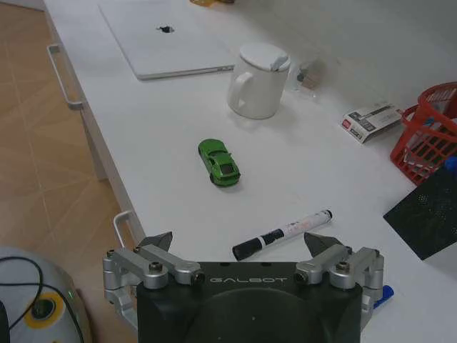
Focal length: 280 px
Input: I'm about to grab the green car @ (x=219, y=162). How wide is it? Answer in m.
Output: Roughly 0.04 meters.
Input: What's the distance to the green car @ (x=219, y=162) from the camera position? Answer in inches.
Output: Roughly 15 inches.
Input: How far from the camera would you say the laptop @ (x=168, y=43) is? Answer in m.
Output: Roughly 0.57 meters.
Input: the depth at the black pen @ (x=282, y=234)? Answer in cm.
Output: Roughly 33 centimeters.
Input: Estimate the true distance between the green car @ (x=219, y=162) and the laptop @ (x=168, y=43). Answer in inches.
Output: Roughly 13 inches.
